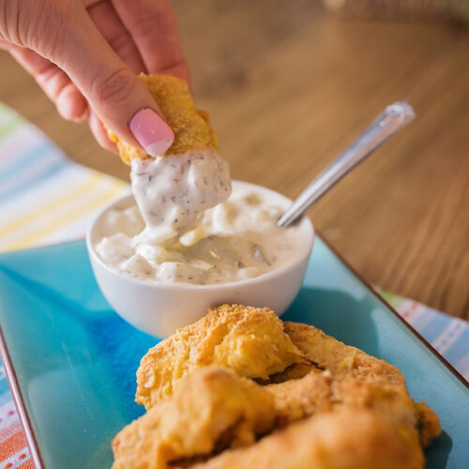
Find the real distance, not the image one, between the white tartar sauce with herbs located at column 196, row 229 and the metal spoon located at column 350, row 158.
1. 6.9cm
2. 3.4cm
1. 6.9cm
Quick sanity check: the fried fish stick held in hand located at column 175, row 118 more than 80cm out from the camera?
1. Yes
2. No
2. No
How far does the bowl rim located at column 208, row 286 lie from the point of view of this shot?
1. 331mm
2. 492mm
1. 331mm
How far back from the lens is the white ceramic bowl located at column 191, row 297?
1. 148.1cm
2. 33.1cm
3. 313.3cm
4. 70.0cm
2. 33.1cm
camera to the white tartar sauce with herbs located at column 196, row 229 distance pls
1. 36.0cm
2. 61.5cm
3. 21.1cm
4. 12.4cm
1. 36.0cm
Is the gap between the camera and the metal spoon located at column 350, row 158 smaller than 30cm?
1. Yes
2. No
2. No
